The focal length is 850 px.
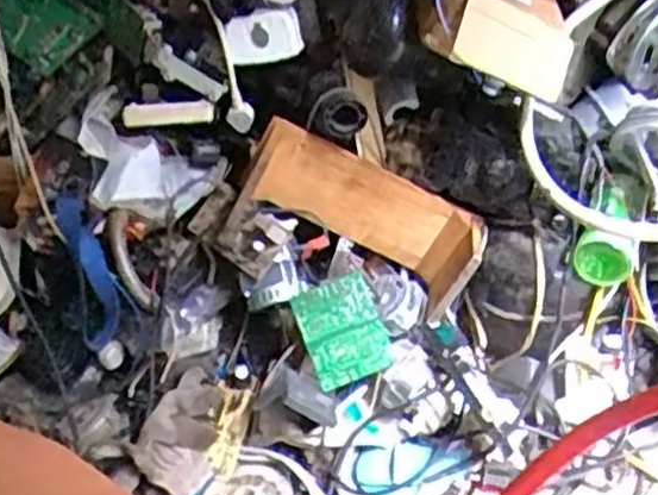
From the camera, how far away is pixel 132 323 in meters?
1.064

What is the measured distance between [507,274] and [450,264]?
0.083 meters

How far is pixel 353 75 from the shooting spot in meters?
1.066

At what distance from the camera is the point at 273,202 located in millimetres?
1076

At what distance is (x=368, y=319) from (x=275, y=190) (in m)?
0.198

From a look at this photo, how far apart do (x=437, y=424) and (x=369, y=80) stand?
432mm

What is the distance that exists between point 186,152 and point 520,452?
560 mm

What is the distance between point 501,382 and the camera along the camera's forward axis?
1.104 meters

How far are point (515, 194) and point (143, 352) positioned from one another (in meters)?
0.499

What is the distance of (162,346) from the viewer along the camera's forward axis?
3.507ft

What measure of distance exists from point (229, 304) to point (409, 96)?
1.268 feet

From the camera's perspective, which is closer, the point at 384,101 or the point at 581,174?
the point at 581,174

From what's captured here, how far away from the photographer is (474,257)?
39.70 inches

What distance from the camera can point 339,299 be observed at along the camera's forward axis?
103.6 cm

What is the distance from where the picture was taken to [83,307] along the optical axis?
3.422 ft

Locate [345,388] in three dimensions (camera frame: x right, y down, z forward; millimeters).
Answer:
(20, 168, 1011)

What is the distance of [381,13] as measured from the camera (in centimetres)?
100.5

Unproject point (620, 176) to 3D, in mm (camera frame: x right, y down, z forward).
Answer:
(352, -85, 1012)

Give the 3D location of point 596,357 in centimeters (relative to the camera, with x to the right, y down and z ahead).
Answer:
(33.4, 13.7, 104.9)
